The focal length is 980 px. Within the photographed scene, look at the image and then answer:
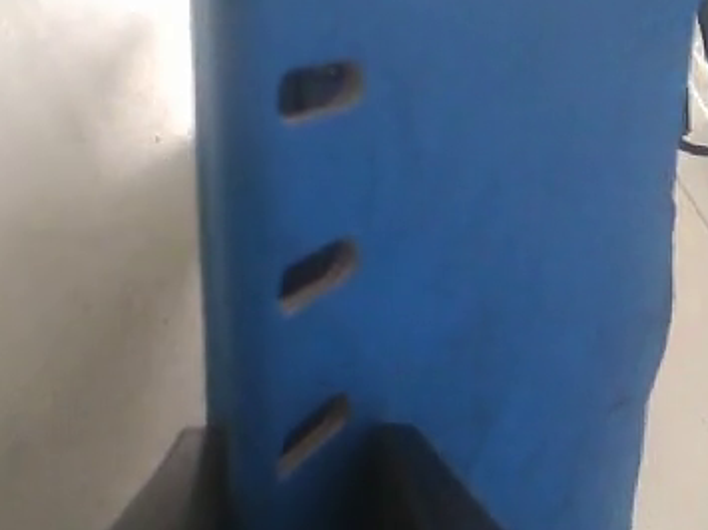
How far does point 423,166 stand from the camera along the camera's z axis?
121 mm

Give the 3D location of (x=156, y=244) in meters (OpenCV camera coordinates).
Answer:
(-0.049, -0.005, 0.242)

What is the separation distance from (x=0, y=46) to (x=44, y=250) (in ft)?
0.179

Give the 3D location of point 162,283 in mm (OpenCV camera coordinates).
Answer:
(-47, 5, 237)

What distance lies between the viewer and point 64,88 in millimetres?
243

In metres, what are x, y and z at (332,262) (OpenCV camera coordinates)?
(-0.002, 0.000, 0.110)

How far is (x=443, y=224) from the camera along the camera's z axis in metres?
0.128

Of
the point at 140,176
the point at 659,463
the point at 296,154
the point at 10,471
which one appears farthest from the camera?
the point at 659,463

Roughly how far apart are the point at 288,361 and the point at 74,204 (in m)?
0.135

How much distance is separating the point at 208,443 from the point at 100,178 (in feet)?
0.460

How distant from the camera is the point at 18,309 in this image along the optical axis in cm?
20.0

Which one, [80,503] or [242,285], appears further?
[80,503]

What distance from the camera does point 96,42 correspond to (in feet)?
0.857

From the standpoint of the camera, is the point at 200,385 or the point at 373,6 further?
the point at 200,385

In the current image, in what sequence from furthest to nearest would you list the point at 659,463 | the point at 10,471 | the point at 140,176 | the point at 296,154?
the point at 659,463
the point at 140,176
the point at 10,471
the point at 296,154

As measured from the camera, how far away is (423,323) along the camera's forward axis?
12.9cm

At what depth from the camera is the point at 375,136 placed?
0.111m

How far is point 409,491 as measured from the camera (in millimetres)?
102

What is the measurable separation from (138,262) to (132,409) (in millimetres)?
40

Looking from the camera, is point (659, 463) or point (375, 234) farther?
point (659, 463)

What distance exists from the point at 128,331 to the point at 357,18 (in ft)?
0.443

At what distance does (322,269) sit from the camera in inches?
4.27

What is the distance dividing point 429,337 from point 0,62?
147mm
